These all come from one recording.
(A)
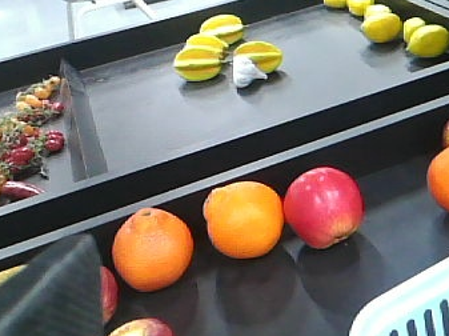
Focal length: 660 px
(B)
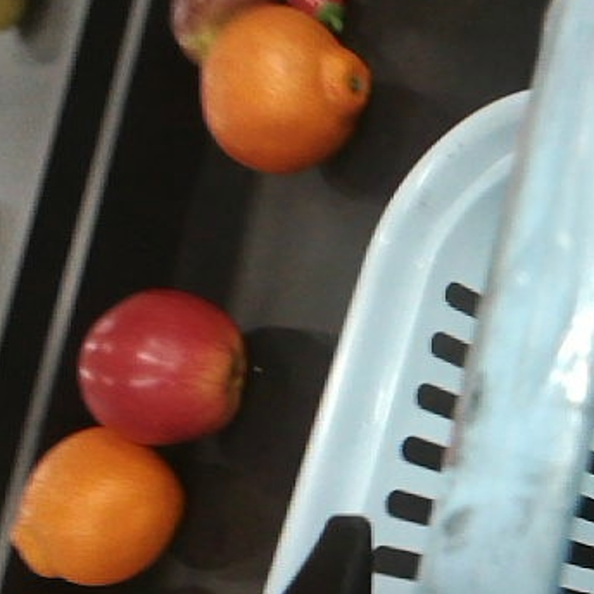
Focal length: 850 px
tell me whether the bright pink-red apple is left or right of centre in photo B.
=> left
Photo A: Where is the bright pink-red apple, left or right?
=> right
